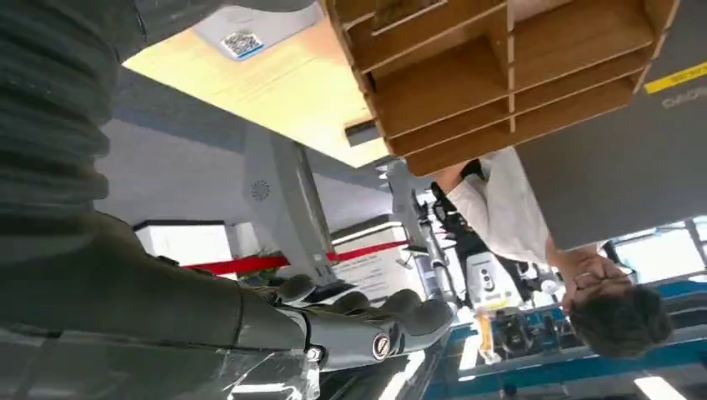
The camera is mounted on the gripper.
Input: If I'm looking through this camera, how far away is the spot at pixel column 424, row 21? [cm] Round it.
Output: The depth is 21 cm.
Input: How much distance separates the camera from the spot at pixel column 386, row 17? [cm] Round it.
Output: It's roughly 18 cm from the lens.
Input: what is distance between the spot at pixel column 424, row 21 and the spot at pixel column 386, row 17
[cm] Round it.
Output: roughly 4 cm
